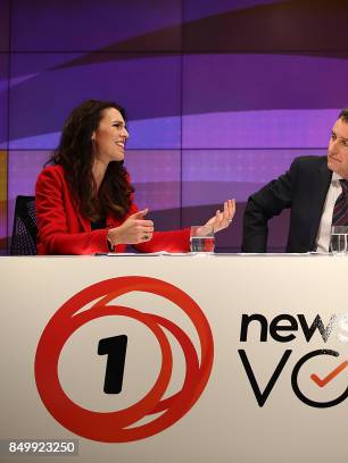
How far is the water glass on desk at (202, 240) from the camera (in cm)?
537.9
